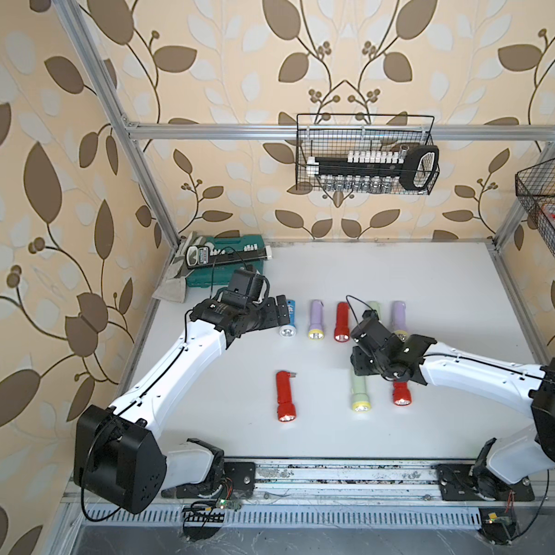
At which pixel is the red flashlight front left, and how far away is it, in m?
(286, 410), 0.836 m
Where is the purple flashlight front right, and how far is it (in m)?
(398, 309), 1.021 m
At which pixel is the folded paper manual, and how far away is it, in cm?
(173, 289), 109.3 cm
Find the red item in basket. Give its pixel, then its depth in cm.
(554, 212), 81.6 cm
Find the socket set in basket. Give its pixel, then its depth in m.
(416, 167), 0.849 m
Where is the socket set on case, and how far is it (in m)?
(194, 256), 1.096 m
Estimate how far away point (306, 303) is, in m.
1.050
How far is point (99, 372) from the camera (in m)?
0.866
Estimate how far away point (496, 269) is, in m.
1.149
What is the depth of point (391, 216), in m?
1.179
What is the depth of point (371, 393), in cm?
88.1
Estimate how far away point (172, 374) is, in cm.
47.5
